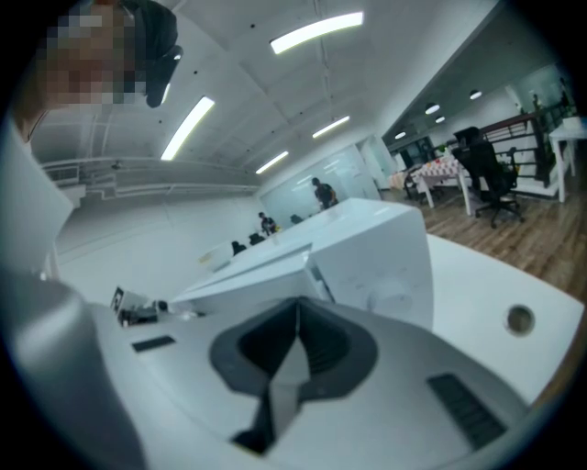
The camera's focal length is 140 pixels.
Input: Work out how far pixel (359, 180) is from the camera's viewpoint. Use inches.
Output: About 174.0 inches from the camera.
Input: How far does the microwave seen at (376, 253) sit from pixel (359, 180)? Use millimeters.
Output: Around 5132 millimeters, point to point.
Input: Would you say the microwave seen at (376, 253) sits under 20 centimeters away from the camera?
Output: Yes.
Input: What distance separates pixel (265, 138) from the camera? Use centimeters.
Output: Around 404.6 centimeters.
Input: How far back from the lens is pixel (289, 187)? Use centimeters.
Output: That's 506.2 centimeters.
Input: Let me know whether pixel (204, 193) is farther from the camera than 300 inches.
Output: No.
